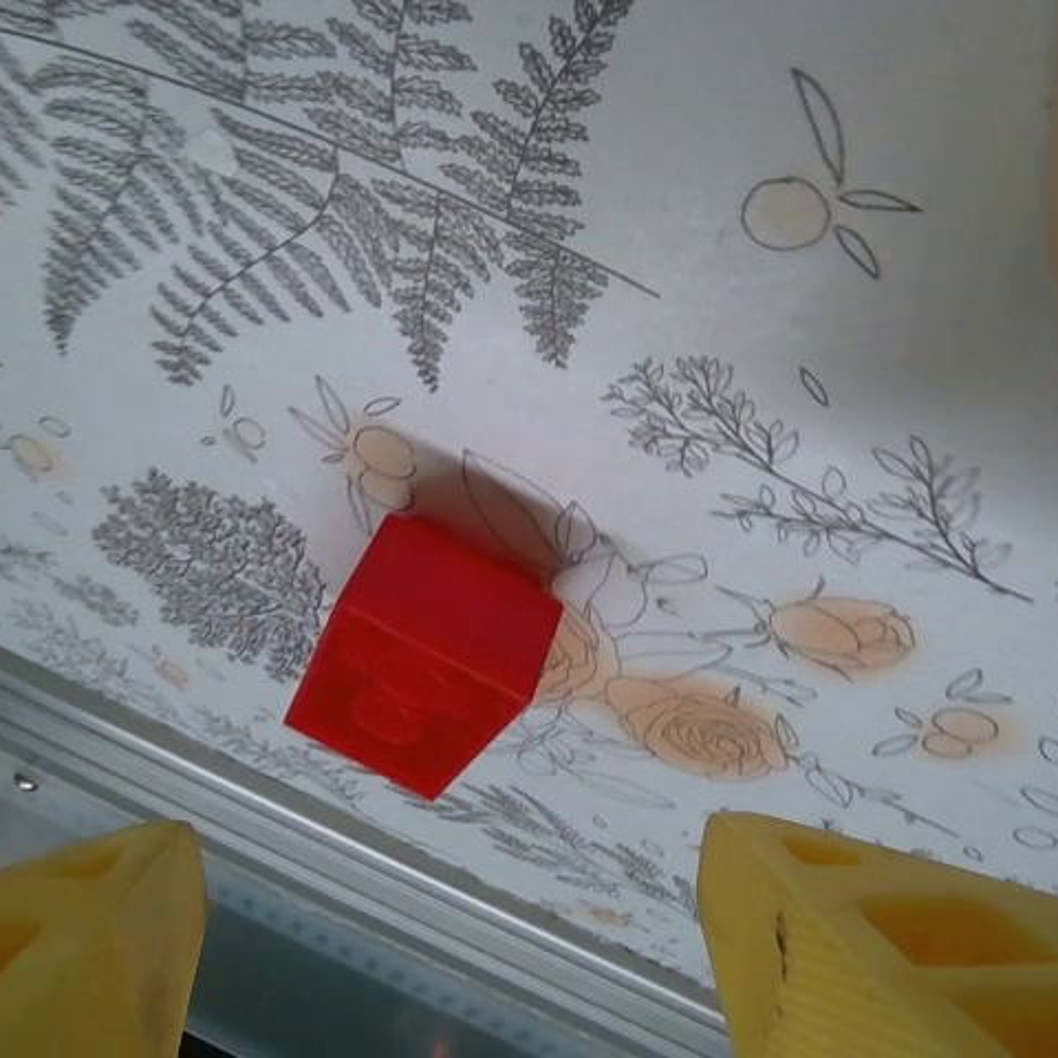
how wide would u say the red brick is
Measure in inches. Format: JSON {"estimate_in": 1.2}
